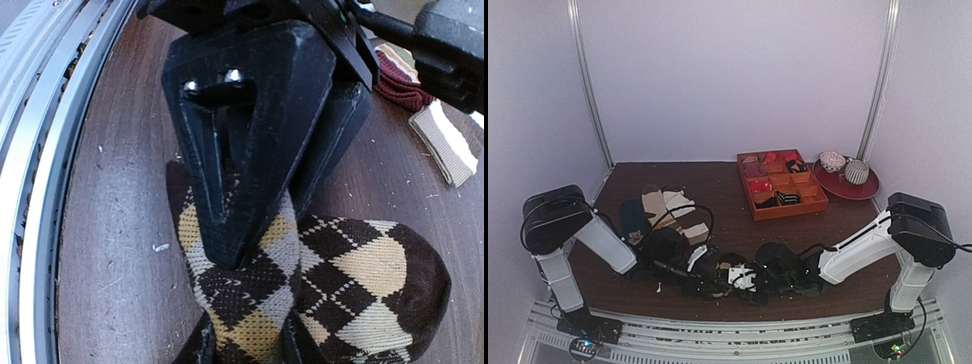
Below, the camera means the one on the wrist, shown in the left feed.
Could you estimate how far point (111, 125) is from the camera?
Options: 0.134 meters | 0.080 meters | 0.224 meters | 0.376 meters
0.134 meters
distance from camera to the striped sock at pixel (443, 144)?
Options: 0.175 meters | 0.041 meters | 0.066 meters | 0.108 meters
0.175 meters
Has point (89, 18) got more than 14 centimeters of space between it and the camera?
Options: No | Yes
Yes
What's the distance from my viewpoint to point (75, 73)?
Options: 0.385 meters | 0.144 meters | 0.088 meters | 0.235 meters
0.144 meters
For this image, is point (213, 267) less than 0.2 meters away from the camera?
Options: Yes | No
Yes
